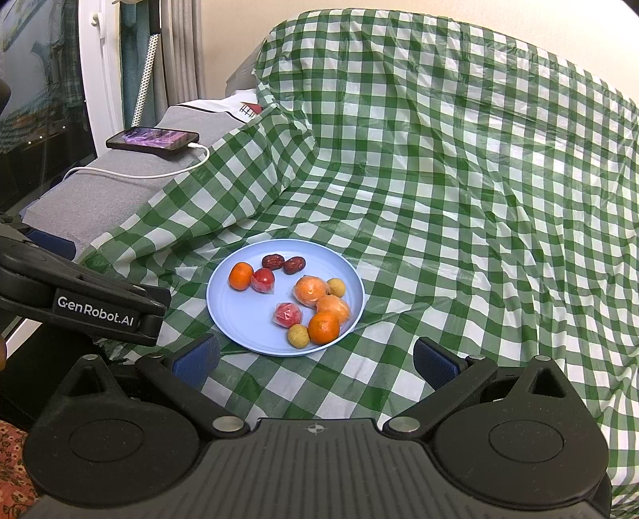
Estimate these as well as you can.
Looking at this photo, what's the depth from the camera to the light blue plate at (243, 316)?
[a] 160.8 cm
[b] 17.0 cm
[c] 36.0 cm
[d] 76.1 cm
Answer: [c]
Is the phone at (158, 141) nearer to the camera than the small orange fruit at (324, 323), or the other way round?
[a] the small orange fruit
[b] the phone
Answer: [a]
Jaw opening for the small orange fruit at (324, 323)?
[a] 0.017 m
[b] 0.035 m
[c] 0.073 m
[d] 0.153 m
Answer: [b]
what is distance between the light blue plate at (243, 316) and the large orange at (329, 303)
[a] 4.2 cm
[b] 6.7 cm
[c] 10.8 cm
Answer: [c]
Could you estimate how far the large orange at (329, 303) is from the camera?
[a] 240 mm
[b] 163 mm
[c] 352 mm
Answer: [c]
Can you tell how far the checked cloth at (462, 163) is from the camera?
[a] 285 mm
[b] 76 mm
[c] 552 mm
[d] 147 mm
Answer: [c]
